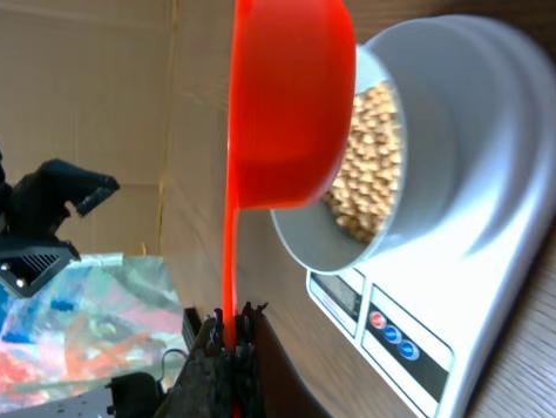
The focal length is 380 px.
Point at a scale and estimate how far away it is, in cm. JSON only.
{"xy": [418, 305], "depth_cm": 22.2}
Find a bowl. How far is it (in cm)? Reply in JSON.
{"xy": [320, 245], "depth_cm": 23.3}
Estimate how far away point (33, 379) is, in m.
1.146
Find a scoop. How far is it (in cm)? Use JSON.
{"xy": [292, 54], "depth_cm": 9.0}
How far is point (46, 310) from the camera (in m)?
1.078
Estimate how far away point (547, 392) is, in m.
0.180
